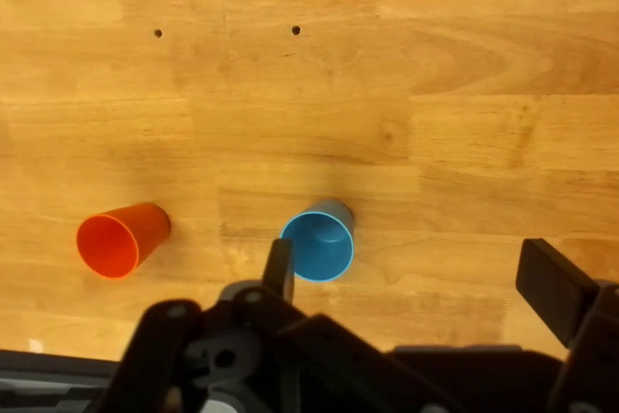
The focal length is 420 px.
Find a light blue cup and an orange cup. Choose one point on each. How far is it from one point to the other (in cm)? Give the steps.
Light blue cup: pixel (318, 230), depth ~ 50.6 cm
Orange cup: pixel (120, 244), depth ~ 52.5 cm
Difference across the image ~ 24.9 cm
Depth difference = 52.5 - 50.6 = 1.9 cm
Straight-line distance = sqrt(difference across the image**2 + depth difference**2) = sqrt(24.9**2 + 1.9**2) = 25.0 cm
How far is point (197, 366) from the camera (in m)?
0.108
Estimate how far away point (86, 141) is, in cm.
53.1
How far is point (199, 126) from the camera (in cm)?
49.8
